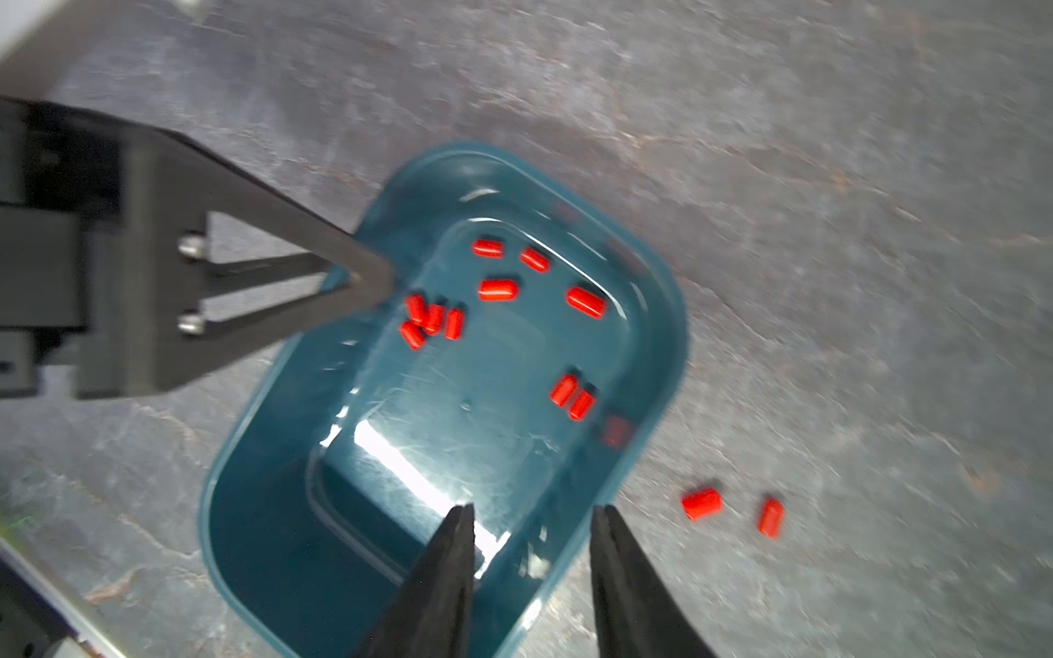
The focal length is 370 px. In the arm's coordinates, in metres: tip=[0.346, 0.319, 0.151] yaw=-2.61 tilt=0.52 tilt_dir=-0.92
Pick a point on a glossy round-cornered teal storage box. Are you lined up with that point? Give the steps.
Glossy round-cornered teal storage box: at (378, 432)
Where the gripper would land: (544, 422)
Gap right in the image ≈ -0.106 m
Gap up in the image ≈ -0.009 m
Image right, in the arm's axes = (cos(yaw), sin(yaw)) = (cos(-2.61), sin(-2.61)) = (-0.862, -0.507)
Image up, in the arm's axes = (-sin(yaw), cos(yaw)) = (0.507, -0.862)
Move = gap right × image right + gap up × image up = -0.106 × (-0.862, -0.507) + (-0.009) × (0.507, -0.862) = (0.087, 0.061) m
Goal = tip + move = (0.346, 0.319) + (0.087, 0.061) = (0.433, 0.380) m
Length of the move = √(0.087² + 0.061²) = 0.106 m
Lined up (within 0.02 m)? 0.106 ≥ 0.02, so no
